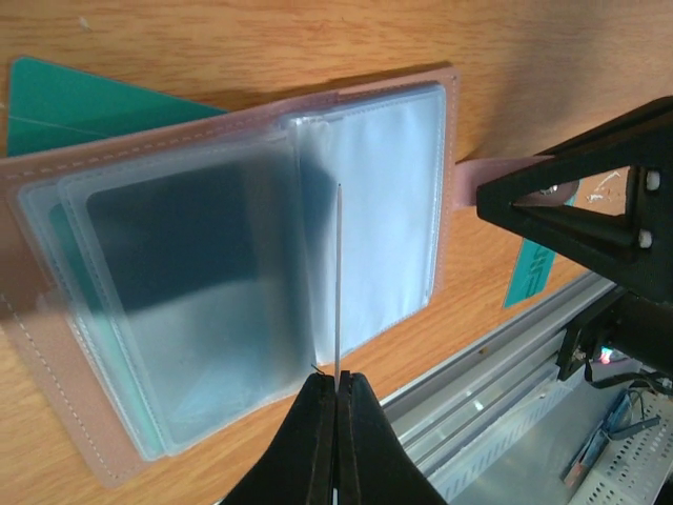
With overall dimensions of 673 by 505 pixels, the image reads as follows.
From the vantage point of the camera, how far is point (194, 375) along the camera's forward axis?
0.125m

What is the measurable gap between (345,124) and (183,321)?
0.245ft

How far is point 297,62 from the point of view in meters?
0.118

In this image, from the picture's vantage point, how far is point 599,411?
0.600 metres

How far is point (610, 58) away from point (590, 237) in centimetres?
13.0

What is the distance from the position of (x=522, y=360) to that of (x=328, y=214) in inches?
10.50

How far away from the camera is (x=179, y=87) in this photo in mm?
101

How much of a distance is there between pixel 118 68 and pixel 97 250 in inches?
1.67

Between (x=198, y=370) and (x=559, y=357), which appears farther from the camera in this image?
(x=559, y=357)

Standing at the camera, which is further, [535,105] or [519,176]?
[535,105]

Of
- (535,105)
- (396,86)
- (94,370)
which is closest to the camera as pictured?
(94,370)

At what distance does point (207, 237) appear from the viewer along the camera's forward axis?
112 mm

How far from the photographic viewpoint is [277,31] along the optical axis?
111 mm

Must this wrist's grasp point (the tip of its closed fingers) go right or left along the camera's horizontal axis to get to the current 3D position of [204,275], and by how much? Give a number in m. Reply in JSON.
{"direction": "left", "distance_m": 0.037}

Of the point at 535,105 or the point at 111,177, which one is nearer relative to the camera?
the point at 111,177

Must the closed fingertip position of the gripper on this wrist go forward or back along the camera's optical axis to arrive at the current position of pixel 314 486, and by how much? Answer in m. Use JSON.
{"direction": "back", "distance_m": 0.038}

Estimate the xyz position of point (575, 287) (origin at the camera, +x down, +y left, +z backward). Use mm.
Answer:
(32, -203, -342)

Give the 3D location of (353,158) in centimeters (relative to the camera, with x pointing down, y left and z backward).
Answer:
(-2.9, -0.7, -13.0)

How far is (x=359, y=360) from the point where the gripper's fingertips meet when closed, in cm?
10.0

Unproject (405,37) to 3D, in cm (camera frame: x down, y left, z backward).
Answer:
(-7.1, -2.4, -13.7)

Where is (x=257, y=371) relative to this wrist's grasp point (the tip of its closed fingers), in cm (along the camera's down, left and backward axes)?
(0.8, 2.7, -4.4)

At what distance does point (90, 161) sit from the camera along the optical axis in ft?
0.305

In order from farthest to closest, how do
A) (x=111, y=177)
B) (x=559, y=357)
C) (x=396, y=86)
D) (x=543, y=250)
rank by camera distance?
(x=559, y=357)
(x=543, y=250)
(x=396, y=86)
(x=111, y=177)

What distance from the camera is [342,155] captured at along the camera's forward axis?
127 mm

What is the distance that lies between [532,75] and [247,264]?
160 mm

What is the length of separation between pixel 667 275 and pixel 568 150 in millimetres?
62

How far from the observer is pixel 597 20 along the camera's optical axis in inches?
8.09
